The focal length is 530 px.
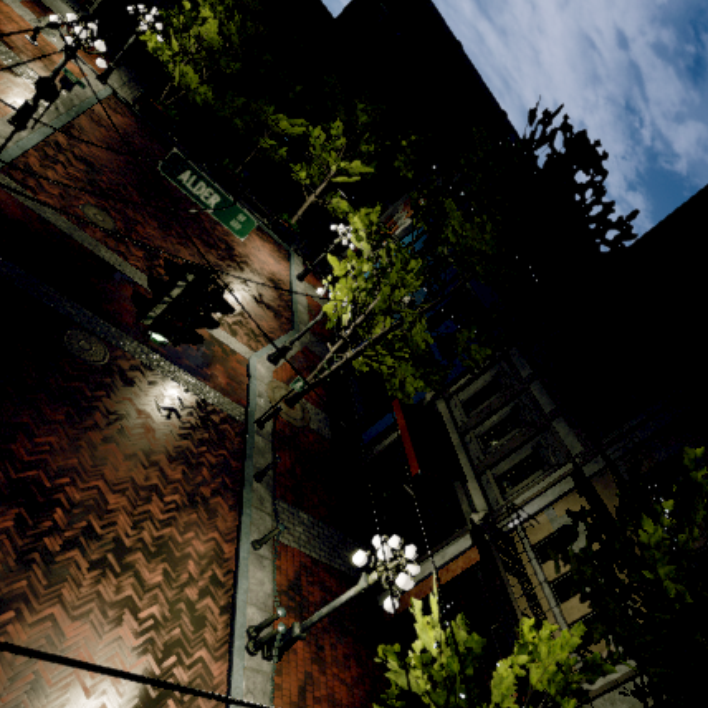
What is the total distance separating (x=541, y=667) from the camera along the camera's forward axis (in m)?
7.07

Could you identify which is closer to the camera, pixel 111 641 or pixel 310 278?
pixel 111 641

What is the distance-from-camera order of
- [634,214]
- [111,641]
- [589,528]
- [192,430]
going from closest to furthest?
[589,528], [111,641], [192,430], [634,214]

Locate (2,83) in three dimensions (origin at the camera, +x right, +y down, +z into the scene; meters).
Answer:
(-10.16, -7.85, 17.27)

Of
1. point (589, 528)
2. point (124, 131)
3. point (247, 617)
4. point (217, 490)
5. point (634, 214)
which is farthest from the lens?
point (124, 131)

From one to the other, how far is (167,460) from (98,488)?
6.06ft

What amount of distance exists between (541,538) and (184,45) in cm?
2437

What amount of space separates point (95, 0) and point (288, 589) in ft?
91.4

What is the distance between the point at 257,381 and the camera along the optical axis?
649 inches

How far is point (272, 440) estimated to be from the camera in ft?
45.3

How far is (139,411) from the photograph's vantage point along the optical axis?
12110 millimetres

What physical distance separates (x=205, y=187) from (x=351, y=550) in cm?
963

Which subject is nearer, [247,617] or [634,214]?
[247,617]

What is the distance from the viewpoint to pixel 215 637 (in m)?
9.51

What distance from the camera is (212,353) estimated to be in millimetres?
15961

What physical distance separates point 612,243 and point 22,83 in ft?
61.0

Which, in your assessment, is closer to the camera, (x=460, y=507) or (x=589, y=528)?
(x=589, y=528)

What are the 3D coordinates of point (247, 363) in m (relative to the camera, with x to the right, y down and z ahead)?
(-3.26, 0.34, 17.09)

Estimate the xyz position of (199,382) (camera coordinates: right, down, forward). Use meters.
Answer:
(-4.00, 0.81, 14.46)

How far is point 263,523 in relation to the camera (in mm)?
12292

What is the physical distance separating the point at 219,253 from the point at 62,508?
13.6 meters

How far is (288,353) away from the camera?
1955 centimetres

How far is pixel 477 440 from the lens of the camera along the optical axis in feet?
48.7
